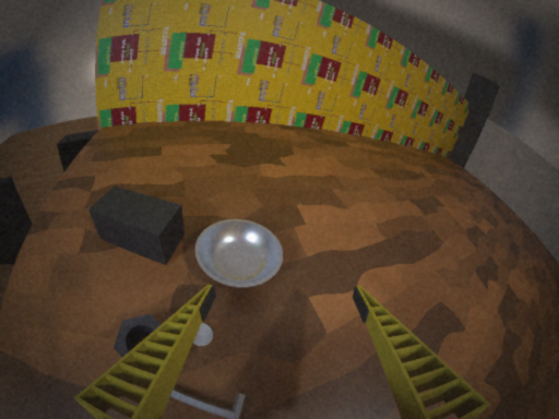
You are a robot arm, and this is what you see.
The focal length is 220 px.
Estimate the true distance between the hex key at (211, 406) and the bowl at (238, 253). 140 millimeters
Tell me the distance from the viewpoint to the bowl at (238, 253). 208 millimeters
What distance separates the coin at (203, 335) from the camera? 139 millimeters
